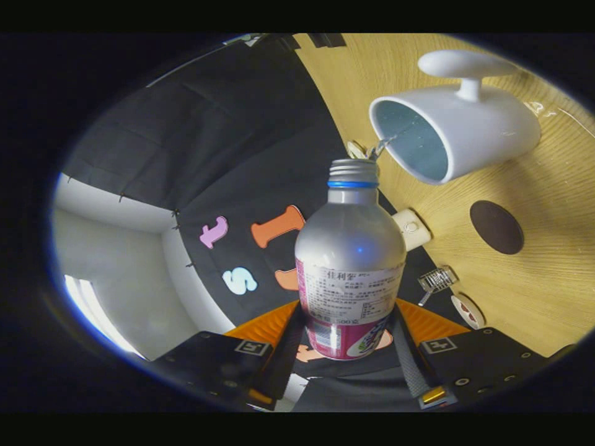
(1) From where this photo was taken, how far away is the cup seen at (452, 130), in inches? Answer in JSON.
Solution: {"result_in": 2.6}
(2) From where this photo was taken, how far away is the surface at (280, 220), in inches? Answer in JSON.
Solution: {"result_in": 37.7}
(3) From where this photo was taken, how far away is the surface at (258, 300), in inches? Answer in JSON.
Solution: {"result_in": 38.2}
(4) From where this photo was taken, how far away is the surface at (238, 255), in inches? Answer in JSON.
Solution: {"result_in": 40.2}
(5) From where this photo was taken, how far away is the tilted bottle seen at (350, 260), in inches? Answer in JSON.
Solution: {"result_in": 3.4}
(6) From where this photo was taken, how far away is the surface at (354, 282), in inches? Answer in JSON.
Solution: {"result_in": 3.5}
